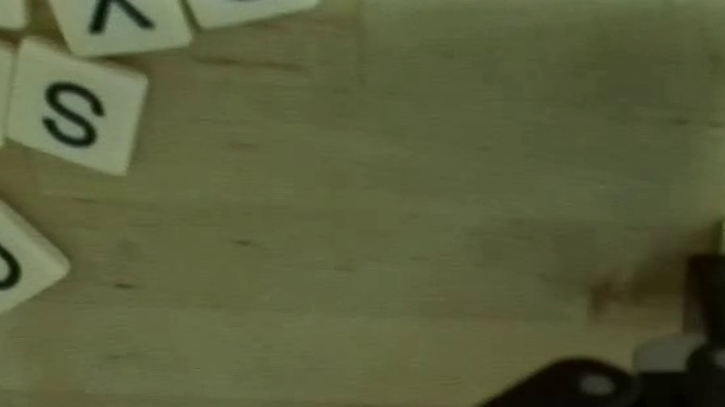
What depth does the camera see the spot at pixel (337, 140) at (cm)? That's 16.3 centimetres.
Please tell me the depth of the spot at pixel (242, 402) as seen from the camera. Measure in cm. Estimated at 19.9 centimetres.
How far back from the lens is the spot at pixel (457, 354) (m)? The spot at pixel (457, 354) sits about 0.185 metres away.
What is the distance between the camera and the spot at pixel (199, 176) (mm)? Roughly 171 millimetres from the viewpoint.
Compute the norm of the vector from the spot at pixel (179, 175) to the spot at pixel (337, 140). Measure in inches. I'd say 1.1 inches.
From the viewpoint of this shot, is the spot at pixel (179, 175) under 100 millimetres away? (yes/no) No
